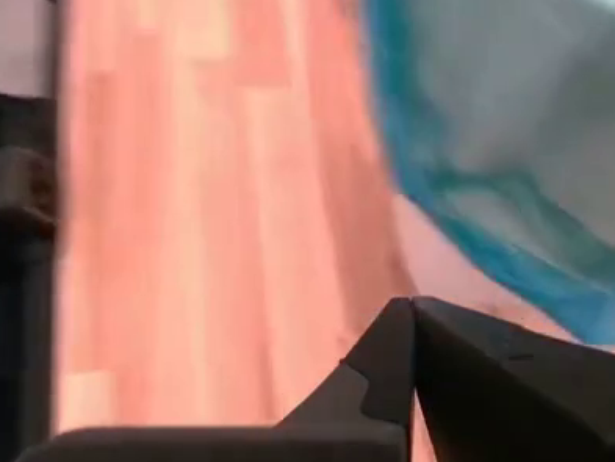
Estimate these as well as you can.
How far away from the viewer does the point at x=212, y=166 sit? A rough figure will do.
approx. 0.40 m
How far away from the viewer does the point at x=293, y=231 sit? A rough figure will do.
approx. 0.37 m
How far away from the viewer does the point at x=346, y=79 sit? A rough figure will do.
approx. 0.42 m
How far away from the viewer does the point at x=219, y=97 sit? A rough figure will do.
approx. 0.42 m
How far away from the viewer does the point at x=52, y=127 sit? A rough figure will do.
approx. 0.42 m
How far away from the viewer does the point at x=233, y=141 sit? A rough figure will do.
approx. 0.40 m
